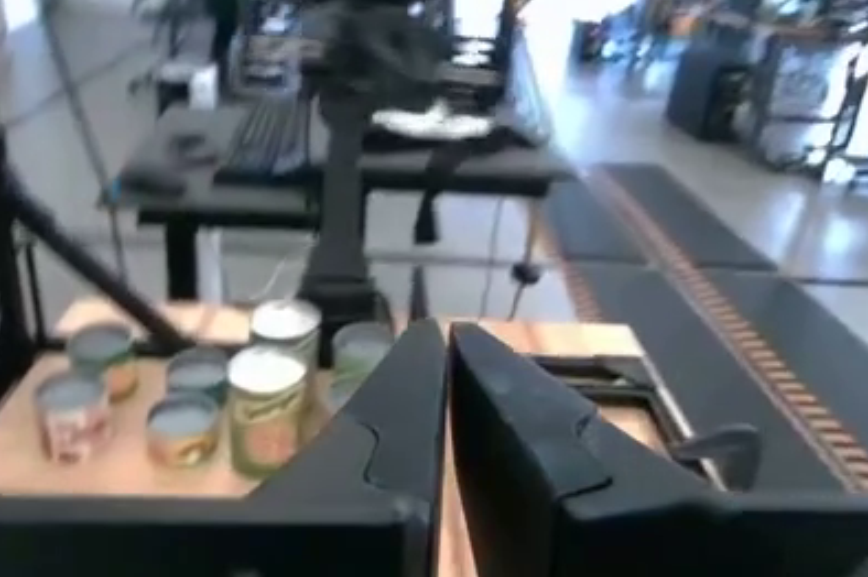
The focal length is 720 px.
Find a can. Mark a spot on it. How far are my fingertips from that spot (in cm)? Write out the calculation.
Where the fingertips would meet: at (452, 349), depth ~ 10.9 cm
Can: at (265, 371), depth ~ 62.0 cm
Forward = object depth - fingertip depth = 62.0 - 10.9 = 51.1 cm
Right of the fingertips ~ -11.2 cm
Down from the fingertips ~ 10.6 cm
Straight-line distance = sqrt(forward**2 + right**2 + down**2) = sqrt(51.1**2 + (-11.2)**2 + 10.6**2) = 53.4 cm
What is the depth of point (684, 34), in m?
5.38
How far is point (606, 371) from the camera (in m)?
0.89
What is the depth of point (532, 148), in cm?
128.7
